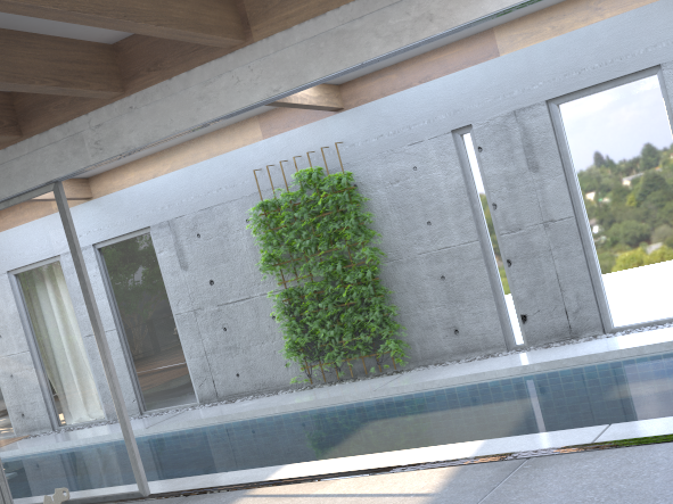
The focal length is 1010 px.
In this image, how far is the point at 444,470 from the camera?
21.9 feet

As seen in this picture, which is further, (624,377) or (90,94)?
(624,377)

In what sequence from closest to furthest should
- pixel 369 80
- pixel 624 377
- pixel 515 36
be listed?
1. pixel 624 377
2. pixel 515 36
3. pixel 369 80

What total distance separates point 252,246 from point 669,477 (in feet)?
26.0

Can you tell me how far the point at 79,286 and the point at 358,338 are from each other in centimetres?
415

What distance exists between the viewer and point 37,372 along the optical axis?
886cm

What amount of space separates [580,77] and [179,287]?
589 centimetres

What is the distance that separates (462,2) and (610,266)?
16.2 feet

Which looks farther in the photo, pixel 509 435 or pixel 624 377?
pixel 624 377

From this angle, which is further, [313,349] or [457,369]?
[313,349]

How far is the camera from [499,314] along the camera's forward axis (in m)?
11.0

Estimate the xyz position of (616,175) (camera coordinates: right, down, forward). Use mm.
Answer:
(2812, -762, 10201)

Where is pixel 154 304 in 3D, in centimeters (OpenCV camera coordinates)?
(-247, 71, 1367)

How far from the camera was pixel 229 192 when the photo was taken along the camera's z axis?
12636 mm

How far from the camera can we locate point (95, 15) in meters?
5.81

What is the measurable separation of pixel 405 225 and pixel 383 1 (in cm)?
519

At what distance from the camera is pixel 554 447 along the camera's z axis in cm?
647

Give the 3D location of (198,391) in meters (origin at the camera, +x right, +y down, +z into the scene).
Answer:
(-1.84, 1.87, 13.39)

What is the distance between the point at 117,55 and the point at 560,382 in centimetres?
465

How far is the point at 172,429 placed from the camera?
40.7 ft

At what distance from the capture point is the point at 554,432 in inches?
272

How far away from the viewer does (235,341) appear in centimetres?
1295

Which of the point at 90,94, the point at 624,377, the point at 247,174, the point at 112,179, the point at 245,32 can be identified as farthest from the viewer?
the point at 112,179
